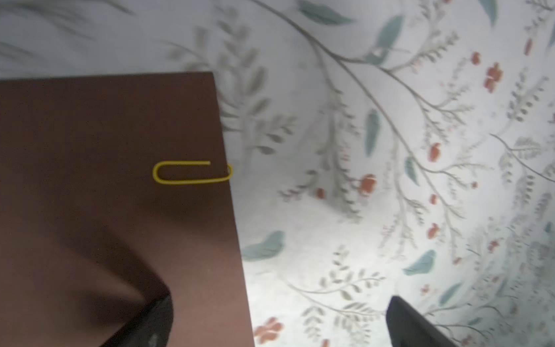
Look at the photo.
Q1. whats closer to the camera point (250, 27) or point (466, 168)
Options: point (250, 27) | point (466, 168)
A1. point (250, 27)

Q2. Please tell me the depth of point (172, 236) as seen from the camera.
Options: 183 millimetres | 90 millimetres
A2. 90 millimetres

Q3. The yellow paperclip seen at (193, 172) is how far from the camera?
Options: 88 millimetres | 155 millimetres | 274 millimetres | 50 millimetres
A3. 88 millimetres

